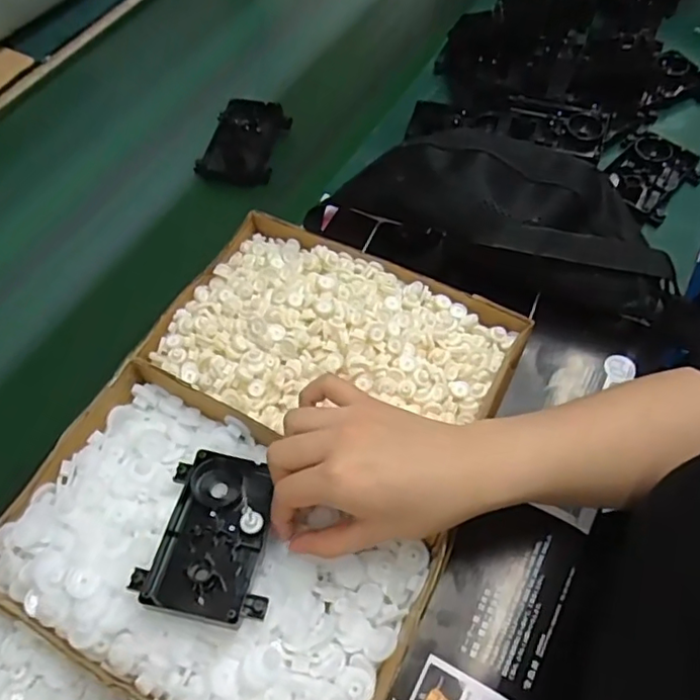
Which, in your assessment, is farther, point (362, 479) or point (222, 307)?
point (222, 307)

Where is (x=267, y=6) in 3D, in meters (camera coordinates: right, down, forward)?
(-0.137, -0.571, 1.000)

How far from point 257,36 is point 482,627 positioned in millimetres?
945

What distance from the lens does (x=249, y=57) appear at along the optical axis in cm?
97.5

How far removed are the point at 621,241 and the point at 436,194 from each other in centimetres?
14.9

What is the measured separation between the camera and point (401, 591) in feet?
1.254

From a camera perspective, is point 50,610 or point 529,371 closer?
point 50,610

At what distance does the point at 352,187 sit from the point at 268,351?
0.170m

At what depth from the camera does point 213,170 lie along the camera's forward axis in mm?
610

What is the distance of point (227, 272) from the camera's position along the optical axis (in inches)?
19.28

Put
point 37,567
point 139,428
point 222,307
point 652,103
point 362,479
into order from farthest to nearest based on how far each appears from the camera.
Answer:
point 652,103, point 222,307, point 139,428, point 37,567, point 362,479

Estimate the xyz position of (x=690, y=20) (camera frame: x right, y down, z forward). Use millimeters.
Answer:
(392, -379, 693)

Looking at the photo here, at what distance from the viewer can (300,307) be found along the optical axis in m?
0.470

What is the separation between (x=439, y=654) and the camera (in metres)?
0.389

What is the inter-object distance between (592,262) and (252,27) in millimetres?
761

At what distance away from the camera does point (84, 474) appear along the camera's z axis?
0.406 metres

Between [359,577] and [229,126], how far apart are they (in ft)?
1.517

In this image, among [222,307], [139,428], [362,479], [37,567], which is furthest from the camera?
[222,307]

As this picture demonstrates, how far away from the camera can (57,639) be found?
1.170ft

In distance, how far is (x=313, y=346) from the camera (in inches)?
17.91

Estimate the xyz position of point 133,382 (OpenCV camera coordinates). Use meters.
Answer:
(-0.159, 0.024, 0.441)

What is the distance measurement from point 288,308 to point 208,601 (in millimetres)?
215

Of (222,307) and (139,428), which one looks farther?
(222,307)
